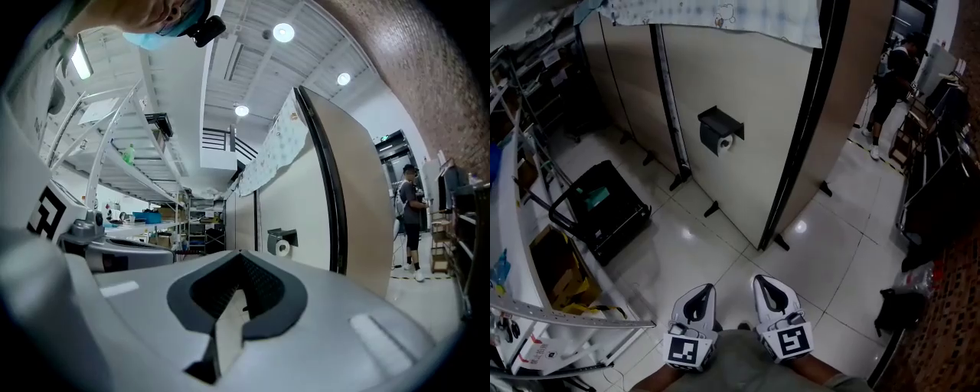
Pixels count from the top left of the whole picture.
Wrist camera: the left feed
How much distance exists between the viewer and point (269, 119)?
4.988 metres

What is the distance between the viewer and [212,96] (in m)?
3.673

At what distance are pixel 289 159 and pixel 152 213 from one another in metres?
1.826

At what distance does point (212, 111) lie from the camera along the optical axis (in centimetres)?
440.6

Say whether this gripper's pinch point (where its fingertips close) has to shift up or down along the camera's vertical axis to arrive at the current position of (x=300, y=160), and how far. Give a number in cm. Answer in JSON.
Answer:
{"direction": "up", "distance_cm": 22.5}

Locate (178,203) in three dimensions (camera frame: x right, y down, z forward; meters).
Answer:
(-1.322, 0.178, 2.145)

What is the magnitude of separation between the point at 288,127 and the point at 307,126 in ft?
0.567

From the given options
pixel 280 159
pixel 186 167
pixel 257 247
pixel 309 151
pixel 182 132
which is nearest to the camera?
pixel 309 151

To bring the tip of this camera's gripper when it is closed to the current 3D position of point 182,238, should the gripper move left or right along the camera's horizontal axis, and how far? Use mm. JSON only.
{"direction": "left", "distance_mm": 1537}

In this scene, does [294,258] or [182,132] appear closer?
[294,258]

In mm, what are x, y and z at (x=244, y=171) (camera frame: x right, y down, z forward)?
(9, -320, 1625)

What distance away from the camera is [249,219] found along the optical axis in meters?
1.370

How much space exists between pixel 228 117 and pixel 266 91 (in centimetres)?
206.1

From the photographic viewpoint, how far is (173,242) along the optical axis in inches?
72.10

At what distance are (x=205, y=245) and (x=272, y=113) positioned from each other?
19.185 feet

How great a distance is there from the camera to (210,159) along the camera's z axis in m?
3.062

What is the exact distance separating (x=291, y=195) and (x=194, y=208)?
364.6 centimetres

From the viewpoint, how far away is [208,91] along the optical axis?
11.355 ft

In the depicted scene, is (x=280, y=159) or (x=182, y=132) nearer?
(x=280, y=159)

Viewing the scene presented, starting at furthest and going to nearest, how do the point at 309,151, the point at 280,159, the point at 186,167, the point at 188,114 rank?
the point at 186,167
the point at 188,114
the point at 280,159
the point at 309,151

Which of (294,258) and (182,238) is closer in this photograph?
(294,258)

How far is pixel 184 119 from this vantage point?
1.512 metres

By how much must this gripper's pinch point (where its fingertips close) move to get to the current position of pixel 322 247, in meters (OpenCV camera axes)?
(0.320, 0.159, 0.280)

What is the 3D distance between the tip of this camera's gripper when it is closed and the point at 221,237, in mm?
2900

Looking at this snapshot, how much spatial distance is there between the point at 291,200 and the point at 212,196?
338.9 centimetres

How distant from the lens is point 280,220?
764mm

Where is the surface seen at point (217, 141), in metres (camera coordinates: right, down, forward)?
(-0.864, -1.685, 3.496)
